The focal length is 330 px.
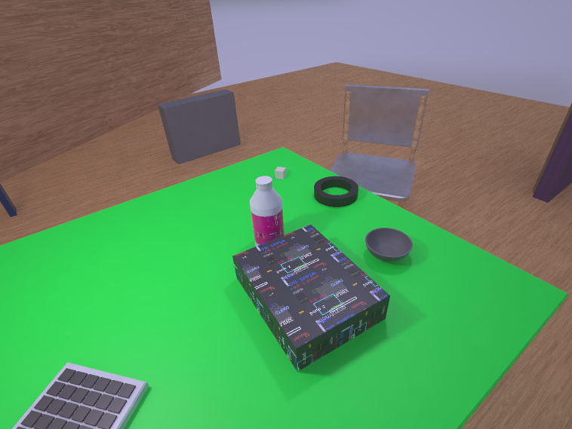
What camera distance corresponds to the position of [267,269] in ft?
1.792

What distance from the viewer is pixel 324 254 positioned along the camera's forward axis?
569mm

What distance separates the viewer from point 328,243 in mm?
593

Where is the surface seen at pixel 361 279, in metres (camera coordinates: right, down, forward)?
(0.118, 0.103, 0.518)

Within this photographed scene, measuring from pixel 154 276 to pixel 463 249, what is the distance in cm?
59.9

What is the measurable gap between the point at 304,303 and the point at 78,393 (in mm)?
320

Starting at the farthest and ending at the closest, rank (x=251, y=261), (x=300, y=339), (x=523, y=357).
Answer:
1. (x=523, y=357)
2. (x=251, y=261)
3. (x=300, y=339)

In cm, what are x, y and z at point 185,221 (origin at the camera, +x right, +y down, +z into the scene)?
(-23.2, 1.7, 76.7)

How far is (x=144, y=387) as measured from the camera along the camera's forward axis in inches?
17.38

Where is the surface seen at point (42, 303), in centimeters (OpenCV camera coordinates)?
(-42.7, 15.7, 58.5)

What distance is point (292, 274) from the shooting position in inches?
21.01

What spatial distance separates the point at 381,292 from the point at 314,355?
136mm

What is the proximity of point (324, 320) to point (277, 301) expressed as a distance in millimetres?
76

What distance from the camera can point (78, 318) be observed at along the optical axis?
0.554m

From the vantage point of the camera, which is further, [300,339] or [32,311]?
[32,311]

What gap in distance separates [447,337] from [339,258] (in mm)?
199

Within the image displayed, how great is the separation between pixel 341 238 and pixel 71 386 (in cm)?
50.4

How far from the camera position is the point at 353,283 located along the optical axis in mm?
513

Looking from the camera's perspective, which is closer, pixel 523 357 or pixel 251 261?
pixel 251 261

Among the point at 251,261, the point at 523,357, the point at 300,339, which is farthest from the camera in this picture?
the point at 523,357

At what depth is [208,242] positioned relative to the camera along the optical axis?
700 mm

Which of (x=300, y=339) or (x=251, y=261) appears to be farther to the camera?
(x=251, y=261)

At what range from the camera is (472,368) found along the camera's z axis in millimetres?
450
